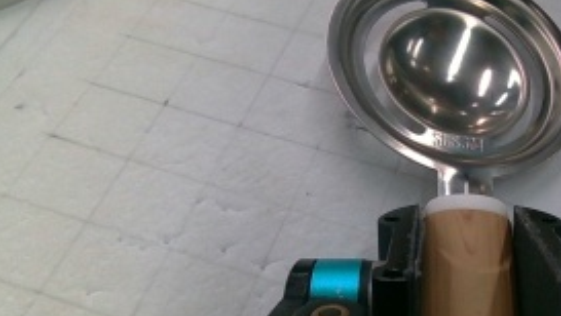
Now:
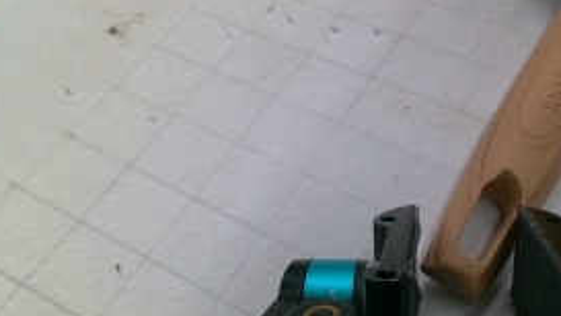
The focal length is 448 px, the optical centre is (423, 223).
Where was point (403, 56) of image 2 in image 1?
out of view
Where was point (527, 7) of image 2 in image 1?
hidden
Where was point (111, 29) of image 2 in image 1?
out of view
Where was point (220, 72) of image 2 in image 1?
out of view
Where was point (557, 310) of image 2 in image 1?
on the gripper
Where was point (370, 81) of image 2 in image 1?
out of view
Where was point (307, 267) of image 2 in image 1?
on the gripper
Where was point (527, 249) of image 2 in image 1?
on the gripper
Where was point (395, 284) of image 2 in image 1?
on the gripper
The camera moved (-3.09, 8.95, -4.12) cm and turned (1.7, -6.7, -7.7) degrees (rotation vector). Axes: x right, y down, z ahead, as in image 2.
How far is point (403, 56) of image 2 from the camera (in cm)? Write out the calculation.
In image 1: out of view, so can't triangulate
Depth ≈ 14.5 cm
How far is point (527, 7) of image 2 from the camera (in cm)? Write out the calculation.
In image 1: hidden, so can't triangulate
Depth ≈ 15.4 cm
